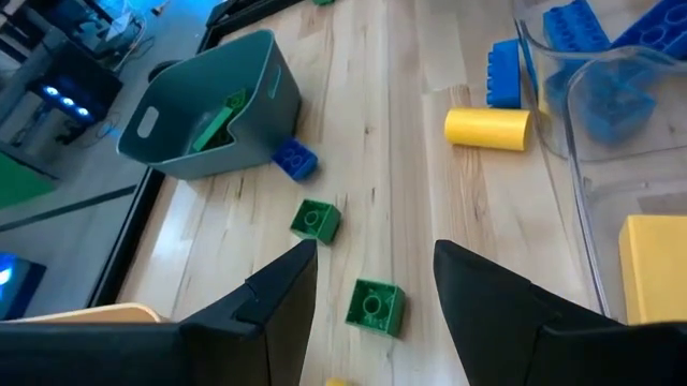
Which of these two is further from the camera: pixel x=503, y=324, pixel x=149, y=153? pixel x=149, y=153
